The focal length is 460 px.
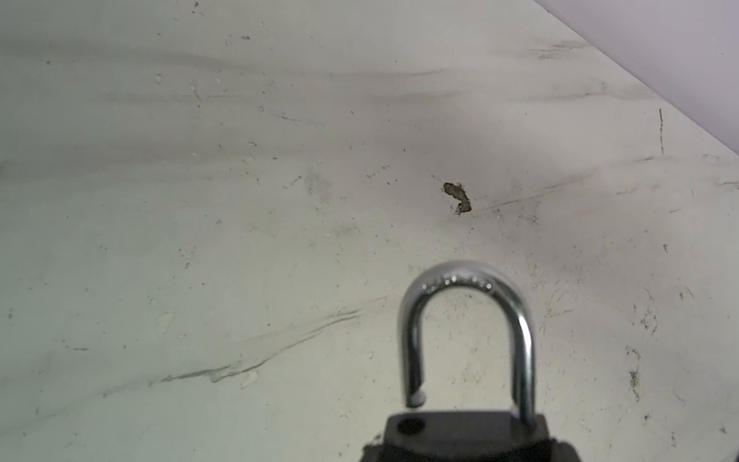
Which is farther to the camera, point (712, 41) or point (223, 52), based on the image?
point (712, 41)

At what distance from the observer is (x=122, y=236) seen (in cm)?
30.0

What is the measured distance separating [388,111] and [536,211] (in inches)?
6.63

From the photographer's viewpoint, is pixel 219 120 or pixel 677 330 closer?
pixel 219 120

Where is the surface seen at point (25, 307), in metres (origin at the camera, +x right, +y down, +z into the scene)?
(-0.164, 0.034, 0.277)

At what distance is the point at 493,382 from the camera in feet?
1.202

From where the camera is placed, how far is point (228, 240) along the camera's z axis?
12.60 inches

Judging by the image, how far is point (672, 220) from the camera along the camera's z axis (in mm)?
525

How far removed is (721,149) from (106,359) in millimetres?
782

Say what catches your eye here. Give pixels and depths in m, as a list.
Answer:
- silver shackle (467,279): 0.085 m
- marble worktop (108,162): 0.307 m

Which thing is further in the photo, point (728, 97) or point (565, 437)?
point (728, 97)

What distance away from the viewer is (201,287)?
308 millimetres

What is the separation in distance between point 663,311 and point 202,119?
0.484m

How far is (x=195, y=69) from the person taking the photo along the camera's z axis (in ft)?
1.116

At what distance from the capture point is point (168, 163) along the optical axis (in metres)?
0.319

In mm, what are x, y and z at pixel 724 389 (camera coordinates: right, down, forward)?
(420, 179, 485)

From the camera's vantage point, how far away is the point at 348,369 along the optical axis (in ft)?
1.075

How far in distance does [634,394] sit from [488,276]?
17.43 inches
